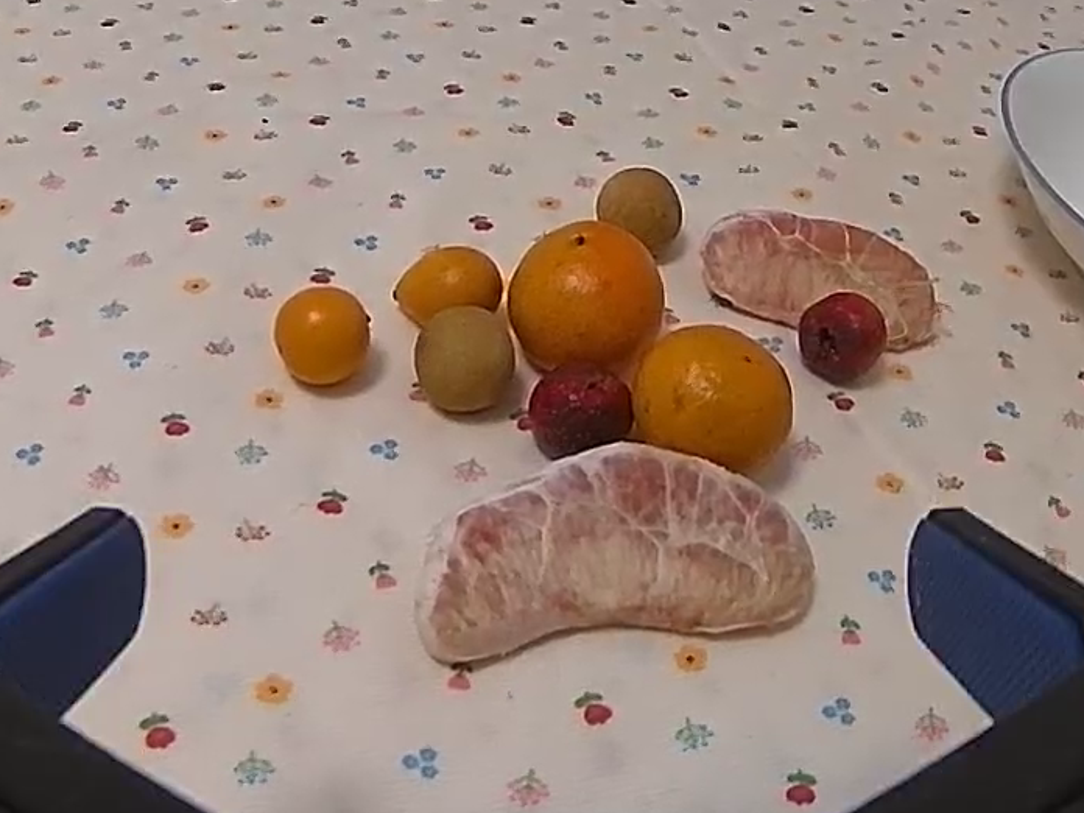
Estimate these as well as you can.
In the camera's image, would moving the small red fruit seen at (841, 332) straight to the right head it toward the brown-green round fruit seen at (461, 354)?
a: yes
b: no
b
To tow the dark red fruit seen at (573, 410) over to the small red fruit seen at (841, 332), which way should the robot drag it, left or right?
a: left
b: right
b
